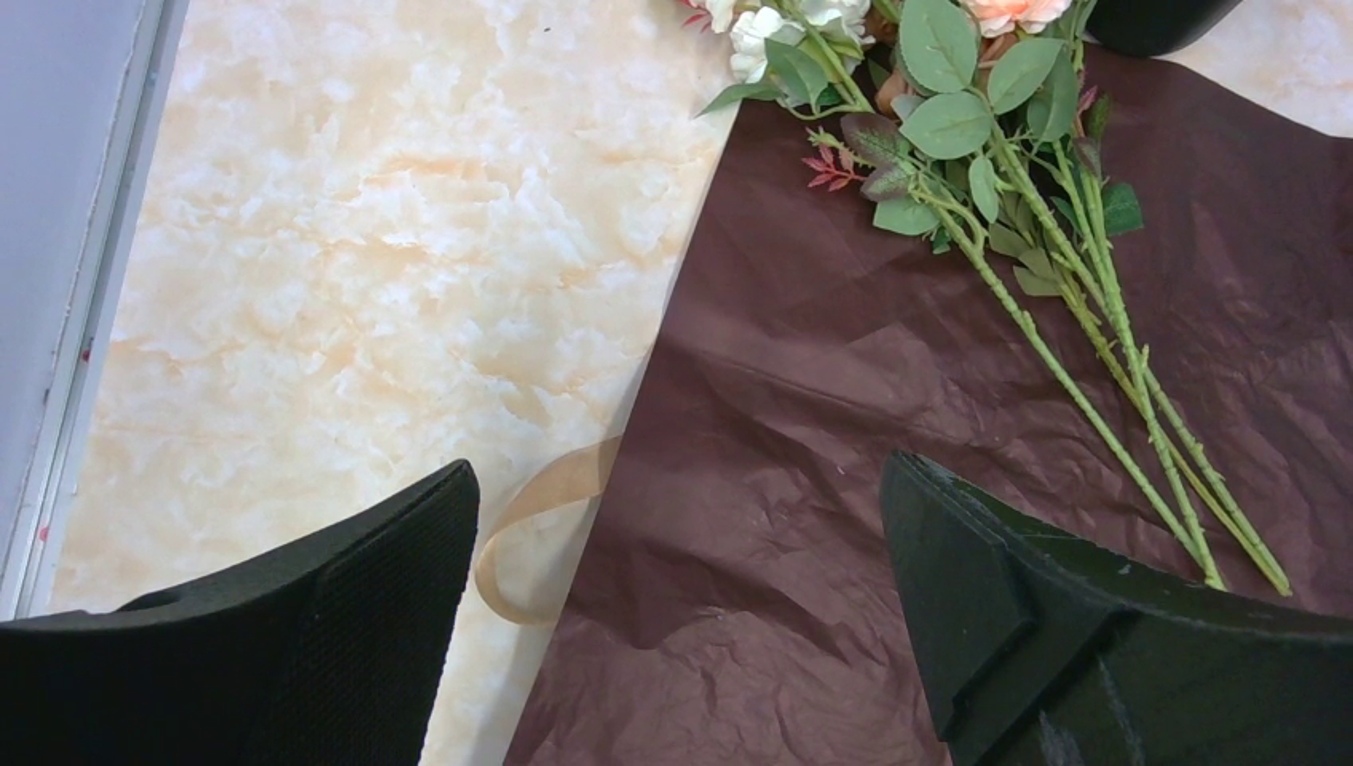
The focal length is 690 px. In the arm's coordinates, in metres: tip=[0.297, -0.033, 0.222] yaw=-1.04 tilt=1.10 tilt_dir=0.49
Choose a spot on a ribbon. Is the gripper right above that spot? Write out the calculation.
Ribbon: at (556, 484)
Going straight down, the gripper lands at: (656, 511)
Gap right in the image ~ -0.049 m
Gap up in the image ~ 0.013 m
Image right, in the arm's axes = (cos(yaw), sin(yaw)) = (cos(-1.04), sin(-1.04)) = (0.506, -0.862)
Image up, in the arm's axes = (-sin(yaw), cos(yaw)) = (0.862, 0.506)
Move = gap right * image right + gap up * image up = -0.049 * (0.506, -0.862) + 0.013 * (0.862, 0.506) = (-0.014, 0.049) m
Target = tip + move = (0.297, -0.033) + (-0.014, 0.049) = (0.283, 0.016) m
Distance to move = sqrt((-0.014)**2 + 0.049**2) = 0.051 m
Lined up (within 0.02 m)? 0.051 >= 0.02, so no
